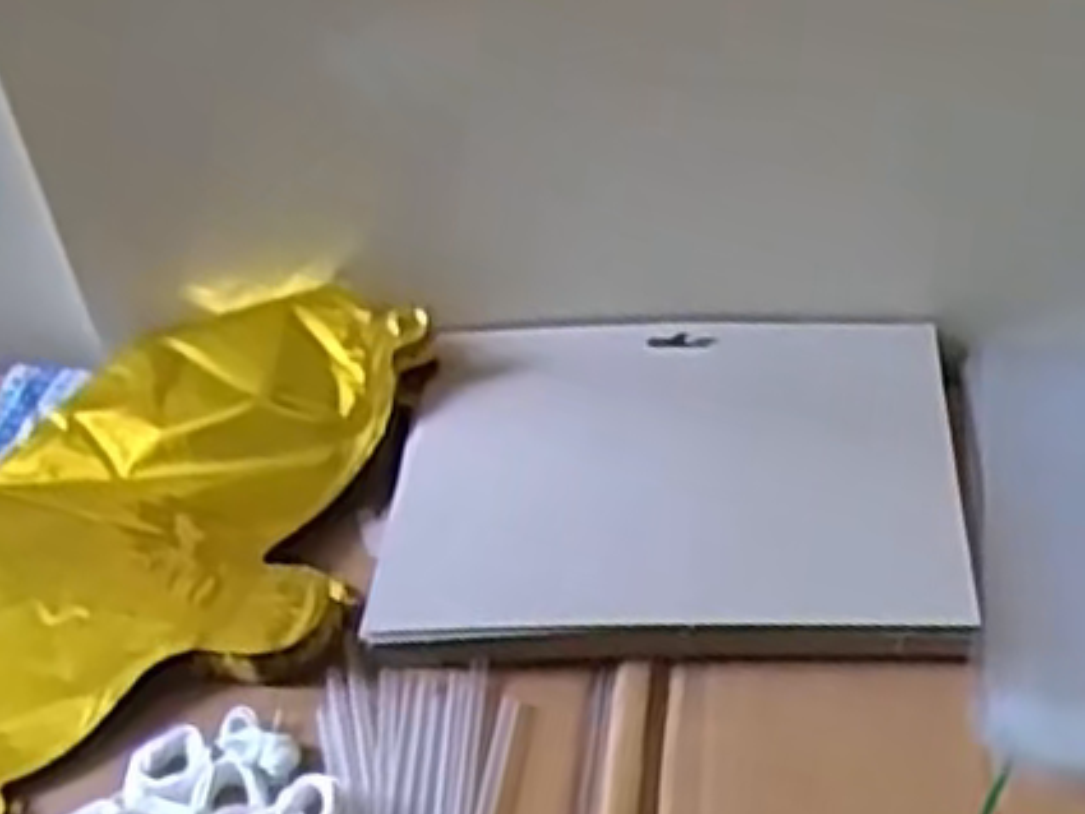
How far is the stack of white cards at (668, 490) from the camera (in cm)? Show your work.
Edges: (390, 494), (961, 490)
Physical span ≈ 20.1 cm
Apparent span = √((961 − 390)² + (494 − 490)²) = 571 px
Focal length ≈ 1580 px
Distance = focal length × physical span ÷ apparent span = 1580 × 20.1 ÷ 571 = 55.6 cm
